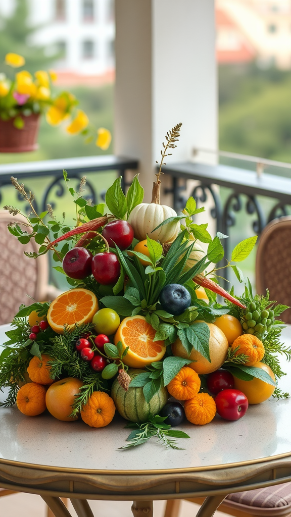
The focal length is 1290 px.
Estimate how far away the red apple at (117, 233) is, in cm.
192.2
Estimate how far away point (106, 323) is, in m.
1.876
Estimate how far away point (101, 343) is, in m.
1.858
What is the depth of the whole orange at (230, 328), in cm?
192.0
